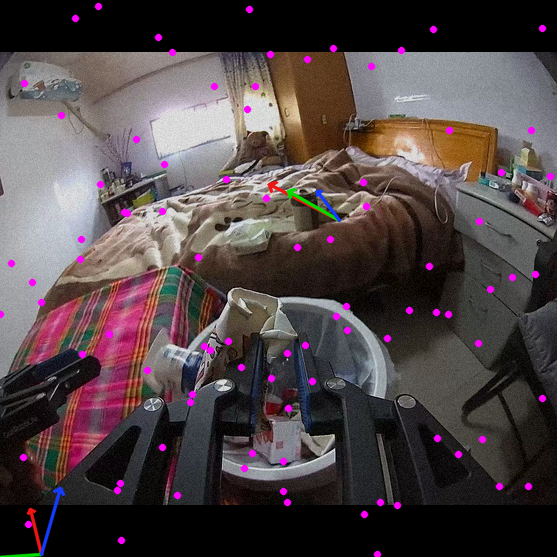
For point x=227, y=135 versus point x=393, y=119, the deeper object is point x=227, y=135.
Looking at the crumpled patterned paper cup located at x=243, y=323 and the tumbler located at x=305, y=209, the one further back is the tumbler.
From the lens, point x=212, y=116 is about 2.064 m away.
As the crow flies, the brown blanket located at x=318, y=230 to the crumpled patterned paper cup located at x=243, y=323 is 0.559 m.
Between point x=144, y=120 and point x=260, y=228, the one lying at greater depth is point x=144, y=120.
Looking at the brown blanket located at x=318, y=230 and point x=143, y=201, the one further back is point x=143, y=201.
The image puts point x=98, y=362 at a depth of 0.131 m.
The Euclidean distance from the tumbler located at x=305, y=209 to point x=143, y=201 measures 2.085 m.
